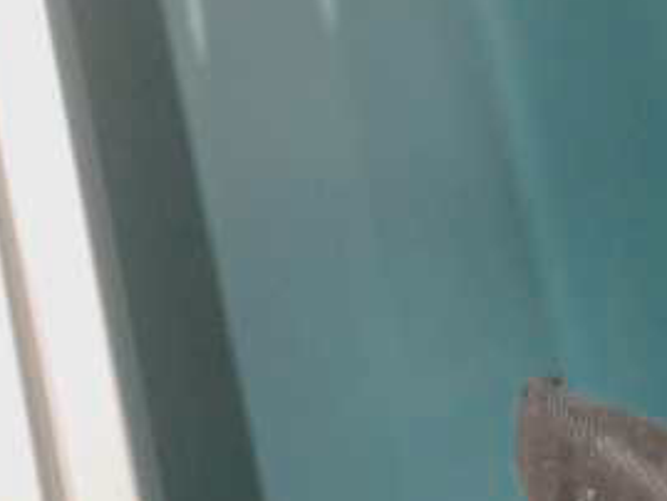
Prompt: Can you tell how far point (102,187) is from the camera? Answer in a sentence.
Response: Point (102,187) sits about 13.7 inches away.

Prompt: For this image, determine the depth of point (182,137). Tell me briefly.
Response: About 13.9 inches from the camera.

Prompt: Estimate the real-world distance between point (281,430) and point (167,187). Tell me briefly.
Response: Close to 2.3 inches.

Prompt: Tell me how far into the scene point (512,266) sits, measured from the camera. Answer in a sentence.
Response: The camera is 13.8 inches from point (512,266).

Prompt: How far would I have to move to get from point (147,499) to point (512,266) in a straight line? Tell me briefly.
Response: Roughly 3.6 inches in a straight line.

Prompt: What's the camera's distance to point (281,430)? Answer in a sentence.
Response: That's 13.4 inches.

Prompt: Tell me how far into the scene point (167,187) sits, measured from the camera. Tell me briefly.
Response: 13.8 inches or so.

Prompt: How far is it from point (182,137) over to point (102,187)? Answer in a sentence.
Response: The distance is about 0.8 inches.

